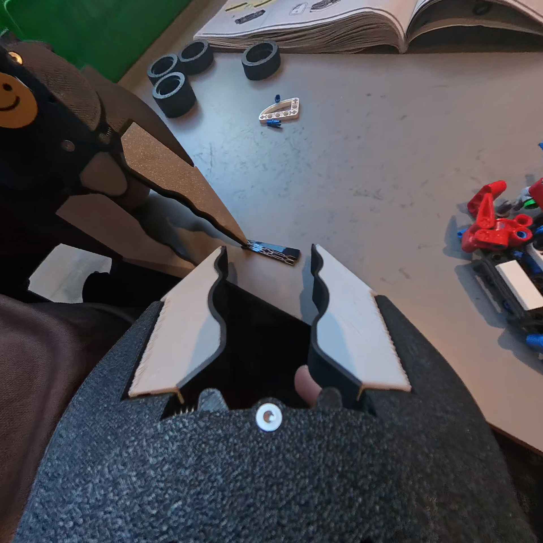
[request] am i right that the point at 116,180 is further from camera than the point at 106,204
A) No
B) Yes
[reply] B
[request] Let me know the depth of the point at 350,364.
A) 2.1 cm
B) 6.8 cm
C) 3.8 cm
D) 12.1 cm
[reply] B
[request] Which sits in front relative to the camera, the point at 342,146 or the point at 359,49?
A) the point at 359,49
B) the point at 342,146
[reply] B
